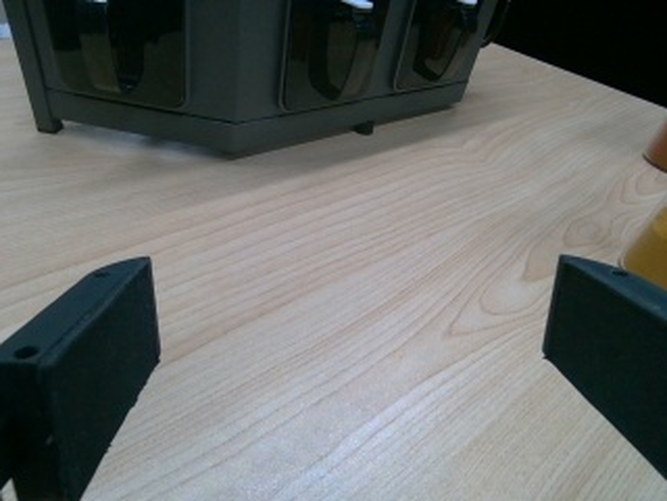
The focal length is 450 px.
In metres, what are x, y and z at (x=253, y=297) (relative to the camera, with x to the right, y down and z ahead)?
(-0.040, 0.023, 0.223)

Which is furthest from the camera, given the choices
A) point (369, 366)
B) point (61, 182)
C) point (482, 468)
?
point (61, 182)

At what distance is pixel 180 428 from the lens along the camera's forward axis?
0.16m

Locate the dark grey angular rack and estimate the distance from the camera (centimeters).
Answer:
[259, 63], 28.0 centimeters

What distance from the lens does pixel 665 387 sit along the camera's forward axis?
2.91 inches

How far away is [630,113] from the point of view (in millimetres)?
554

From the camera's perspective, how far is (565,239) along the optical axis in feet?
1.04

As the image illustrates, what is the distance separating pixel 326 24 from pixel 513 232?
0.18 meters

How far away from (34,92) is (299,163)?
0.610 ft

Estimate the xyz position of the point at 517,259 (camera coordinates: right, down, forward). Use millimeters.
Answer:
(113, 6, 287)

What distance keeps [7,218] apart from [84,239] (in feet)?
0.15

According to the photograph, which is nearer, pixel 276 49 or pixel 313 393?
pixel 313 393

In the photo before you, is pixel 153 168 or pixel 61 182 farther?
pixel 153 168

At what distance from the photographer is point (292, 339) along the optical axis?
0.680 ft

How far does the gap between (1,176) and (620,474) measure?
13.84 inches

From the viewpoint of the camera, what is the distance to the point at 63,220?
0.24 m

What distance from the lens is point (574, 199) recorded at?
36.3 cm

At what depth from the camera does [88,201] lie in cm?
25.8
